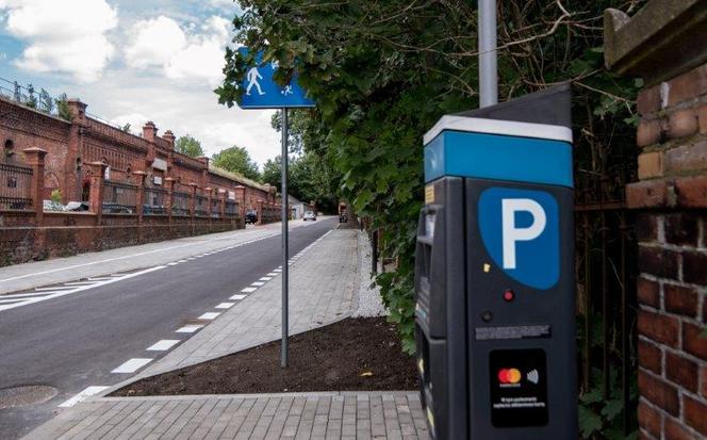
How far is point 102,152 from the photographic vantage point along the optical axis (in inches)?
1442

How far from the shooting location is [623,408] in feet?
9.36

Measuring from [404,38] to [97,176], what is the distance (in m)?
22.4

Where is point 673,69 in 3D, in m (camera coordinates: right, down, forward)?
(1.00, -0.47, 1.77)

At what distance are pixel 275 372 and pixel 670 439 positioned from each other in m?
4.50

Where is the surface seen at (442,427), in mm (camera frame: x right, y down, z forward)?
(318, 744, 2029)

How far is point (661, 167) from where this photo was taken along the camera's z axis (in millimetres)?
1825

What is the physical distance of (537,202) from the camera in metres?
2.01

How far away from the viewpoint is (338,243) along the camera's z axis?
29453mm

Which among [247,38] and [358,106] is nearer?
[247,38]

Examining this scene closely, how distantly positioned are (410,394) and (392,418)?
1.91ft

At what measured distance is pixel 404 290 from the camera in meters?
4.60

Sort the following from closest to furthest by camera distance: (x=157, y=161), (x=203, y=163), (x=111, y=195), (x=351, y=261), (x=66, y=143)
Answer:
(x=351, y=261), (x=111, y=195), (x=66, y=143), (x=157, y=161), (x=203, y=163)

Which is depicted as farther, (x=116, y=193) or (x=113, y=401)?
(x=116, y=193)

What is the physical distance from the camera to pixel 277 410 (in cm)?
462

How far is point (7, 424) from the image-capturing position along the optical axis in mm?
4738

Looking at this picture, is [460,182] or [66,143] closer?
[460,182]

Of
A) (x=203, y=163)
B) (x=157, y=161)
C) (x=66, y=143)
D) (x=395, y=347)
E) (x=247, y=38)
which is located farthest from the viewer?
(x=203, y=163)

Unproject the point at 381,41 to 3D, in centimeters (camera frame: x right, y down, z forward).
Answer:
(21, -131, 416)

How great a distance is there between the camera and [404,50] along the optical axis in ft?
13.9

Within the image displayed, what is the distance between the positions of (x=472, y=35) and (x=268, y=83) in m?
2.35

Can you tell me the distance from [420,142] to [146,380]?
3674mm

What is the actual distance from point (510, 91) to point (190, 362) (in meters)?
4.73
